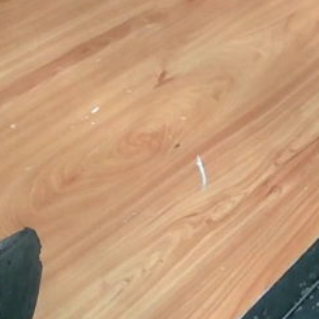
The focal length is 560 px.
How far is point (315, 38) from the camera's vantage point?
1.992 feet

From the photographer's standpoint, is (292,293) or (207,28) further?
(207,28)

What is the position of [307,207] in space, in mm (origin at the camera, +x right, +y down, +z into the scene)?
(135, 44, 501)

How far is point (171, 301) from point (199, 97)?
19.7 cm

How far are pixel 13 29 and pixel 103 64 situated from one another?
8.4 cm

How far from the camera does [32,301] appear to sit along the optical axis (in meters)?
0.146

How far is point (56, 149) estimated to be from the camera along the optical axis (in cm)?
46.8

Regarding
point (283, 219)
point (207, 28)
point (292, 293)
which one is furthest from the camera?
point (207, 28)

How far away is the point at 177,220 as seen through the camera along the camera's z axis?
18.20 inches

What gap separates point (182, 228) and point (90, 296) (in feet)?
0.307

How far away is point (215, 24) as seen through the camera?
579 mm

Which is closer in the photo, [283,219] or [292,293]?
[292,293]

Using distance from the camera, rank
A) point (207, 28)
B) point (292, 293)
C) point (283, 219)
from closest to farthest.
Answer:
point (292, 293)
point (283, 219)
point (207, 28)

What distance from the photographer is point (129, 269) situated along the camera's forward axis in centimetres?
43.3

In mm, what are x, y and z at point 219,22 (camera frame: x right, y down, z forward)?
(63, -140, 582)

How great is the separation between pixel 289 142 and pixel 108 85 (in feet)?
0.581

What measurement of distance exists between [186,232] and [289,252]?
92mm

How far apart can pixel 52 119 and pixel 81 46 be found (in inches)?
3.29

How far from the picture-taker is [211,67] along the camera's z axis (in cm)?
55.1

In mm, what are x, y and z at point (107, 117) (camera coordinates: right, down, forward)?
(-44, -36, 494)

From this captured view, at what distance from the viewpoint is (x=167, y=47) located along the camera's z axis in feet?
1.799

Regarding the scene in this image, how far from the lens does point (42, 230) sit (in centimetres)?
43.1
